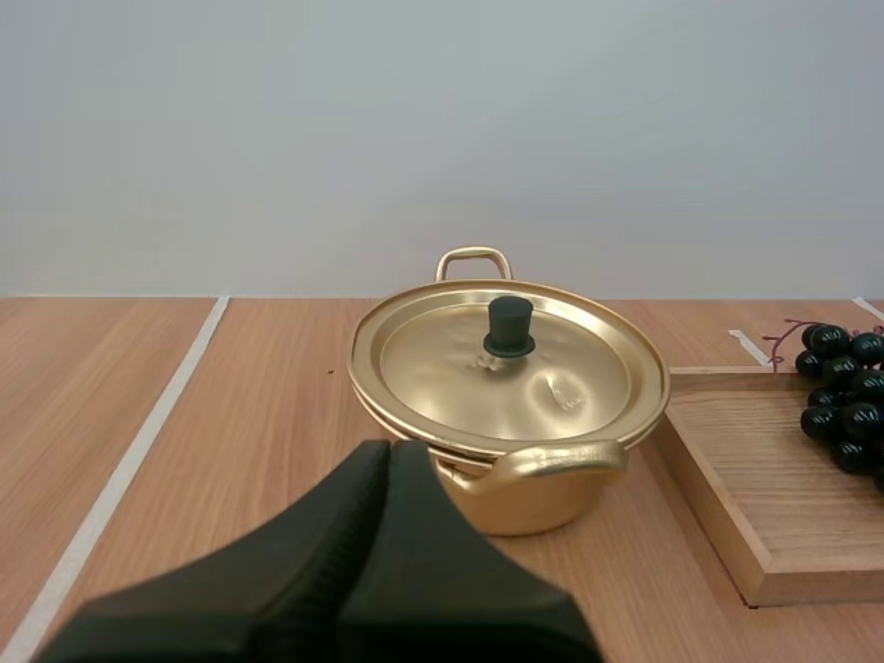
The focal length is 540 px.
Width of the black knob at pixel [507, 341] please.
approximately 2.0 centimeters
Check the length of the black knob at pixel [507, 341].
approximately 3.2 centimeters
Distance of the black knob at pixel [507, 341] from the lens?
approximately 27.8 centimeters
